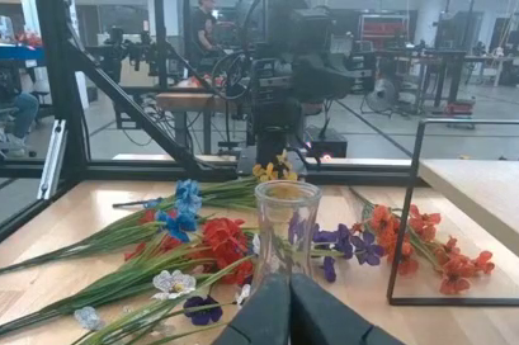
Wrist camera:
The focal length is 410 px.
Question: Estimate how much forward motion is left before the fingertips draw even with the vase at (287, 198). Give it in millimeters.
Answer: 178 mm.

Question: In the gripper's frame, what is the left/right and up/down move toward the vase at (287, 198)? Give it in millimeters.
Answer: 13 mm to the right, then 27 mm down.

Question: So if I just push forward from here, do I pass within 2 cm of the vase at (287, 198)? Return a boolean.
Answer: False

